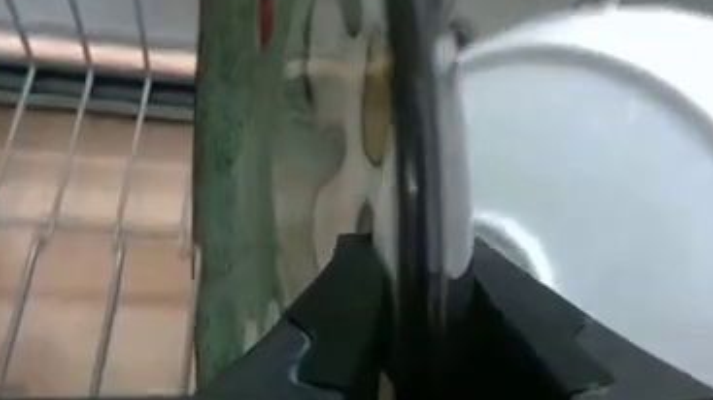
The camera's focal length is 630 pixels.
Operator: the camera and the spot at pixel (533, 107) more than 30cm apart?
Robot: nope
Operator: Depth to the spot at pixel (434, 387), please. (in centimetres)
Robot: I'd say 8cm.
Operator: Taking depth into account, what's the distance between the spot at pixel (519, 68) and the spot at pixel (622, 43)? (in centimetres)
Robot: Around 3cm.
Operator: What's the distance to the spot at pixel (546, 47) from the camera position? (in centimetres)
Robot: It's roughly 17cm from the lens.
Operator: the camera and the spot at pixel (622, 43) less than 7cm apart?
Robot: nope
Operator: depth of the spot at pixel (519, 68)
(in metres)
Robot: Looks like 0.18m.
